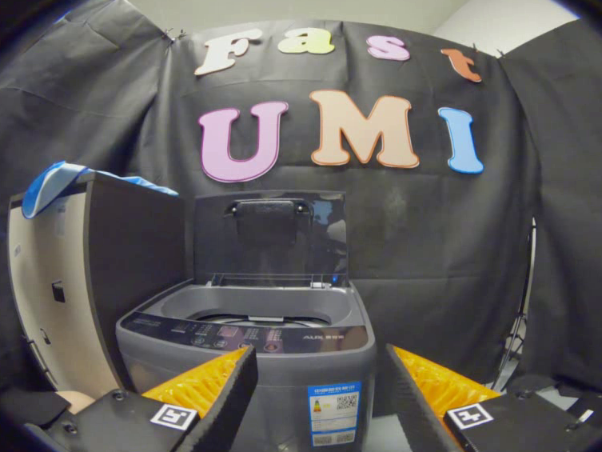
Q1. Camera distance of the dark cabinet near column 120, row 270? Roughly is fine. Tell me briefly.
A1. Maybe 13 inches.

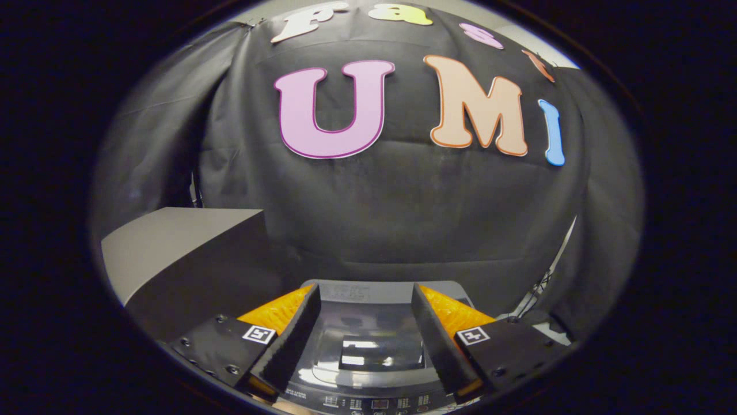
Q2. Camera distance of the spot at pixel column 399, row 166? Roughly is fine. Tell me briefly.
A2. Maybe 16 inches.

